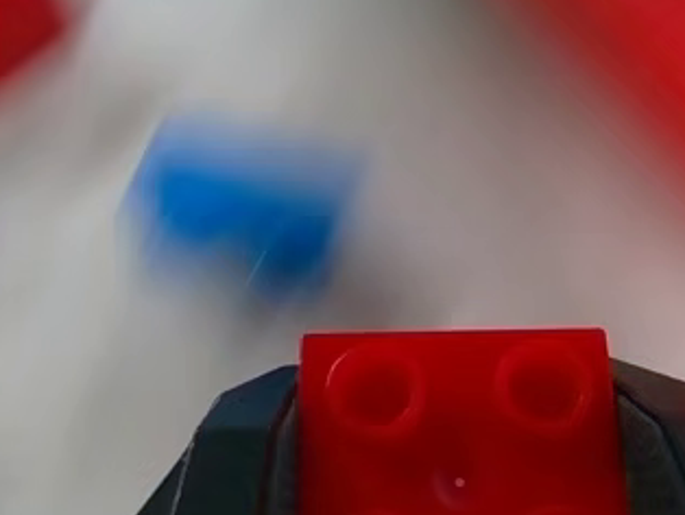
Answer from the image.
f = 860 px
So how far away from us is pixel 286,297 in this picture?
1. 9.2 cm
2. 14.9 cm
2. 14.9 cm
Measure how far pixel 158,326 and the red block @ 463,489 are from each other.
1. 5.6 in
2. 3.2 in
2. 3.2 in
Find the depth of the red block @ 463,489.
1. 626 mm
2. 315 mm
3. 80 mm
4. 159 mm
3. 80 mm
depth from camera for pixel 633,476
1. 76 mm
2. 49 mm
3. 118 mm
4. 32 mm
1. 76 mm
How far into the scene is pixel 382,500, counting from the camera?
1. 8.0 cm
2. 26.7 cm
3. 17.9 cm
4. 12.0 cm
1. 8.0 cm
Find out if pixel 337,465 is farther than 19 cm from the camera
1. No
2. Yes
1. No
